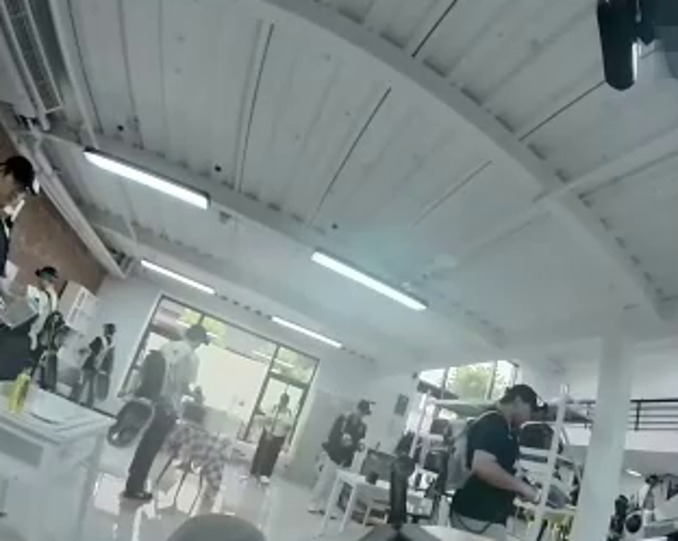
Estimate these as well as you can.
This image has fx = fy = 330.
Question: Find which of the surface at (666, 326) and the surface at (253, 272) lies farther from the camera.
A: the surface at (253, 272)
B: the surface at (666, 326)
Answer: A: the surface at (253, 272)

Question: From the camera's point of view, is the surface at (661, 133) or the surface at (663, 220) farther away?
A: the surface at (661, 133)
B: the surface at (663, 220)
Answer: B: the surface at (663, 220)

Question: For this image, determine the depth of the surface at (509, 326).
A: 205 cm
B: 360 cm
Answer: B: 360 cm

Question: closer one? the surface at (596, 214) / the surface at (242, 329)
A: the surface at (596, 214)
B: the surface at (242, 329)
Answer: A: the surface at (596, 214)

